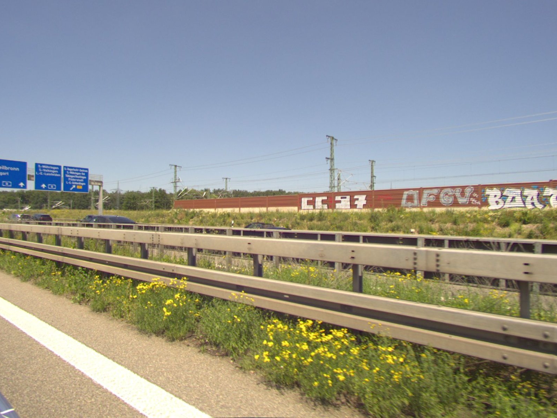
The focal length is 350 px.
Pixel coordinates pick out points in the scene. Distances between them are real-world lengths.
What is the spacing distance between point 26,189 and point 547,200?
211 ft

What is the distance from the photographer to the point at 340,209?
41.6 m

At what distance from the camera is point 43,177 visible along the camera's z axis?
2085 inches

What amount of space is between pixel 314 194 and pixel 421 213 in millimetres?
13064

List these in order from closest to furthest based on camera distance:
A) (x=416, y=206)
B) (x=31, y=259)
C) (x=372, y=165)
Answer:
1. (x=31, y=259)
2. (x=416, y=206)
3. (x=372, y=165)

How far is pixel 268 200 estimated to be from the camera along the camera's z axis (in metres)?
48.0

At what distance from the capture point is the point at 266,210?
4784 centimetres

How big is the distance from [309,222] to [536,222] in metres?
20.6

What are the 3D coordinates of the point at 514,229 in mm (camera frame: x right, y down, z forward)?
(18184, 1499, 28199)

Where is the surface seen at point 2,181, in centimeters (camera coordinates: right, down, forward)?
(-4068, -393, 4861)

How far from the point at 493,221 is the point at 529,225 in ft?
8.01

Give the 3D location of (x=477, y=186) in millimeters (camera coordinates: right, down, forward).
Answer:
(18160, -1960, 33162)

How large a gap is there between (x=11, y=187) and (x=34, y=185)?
3147 mm

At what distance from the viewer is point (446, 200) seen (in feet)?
114

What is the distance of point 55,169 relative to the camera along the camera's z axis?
54.3 meters

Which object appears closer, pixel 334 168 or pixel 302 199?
pixel 302 199

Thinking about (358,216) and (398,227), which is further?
(358,216)

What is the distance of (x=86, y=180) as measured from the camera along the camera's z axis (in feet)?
191

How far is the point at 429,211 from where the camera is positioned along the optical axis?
35.5 meters

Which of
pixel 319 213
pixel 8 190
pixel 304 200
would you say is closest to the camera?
pixel 319 213

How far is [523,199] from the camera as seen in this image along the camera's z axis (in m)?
31.1

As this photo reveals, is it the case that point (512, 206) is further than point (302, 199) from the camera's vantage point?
No

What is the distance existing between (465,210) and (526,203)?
4.46m
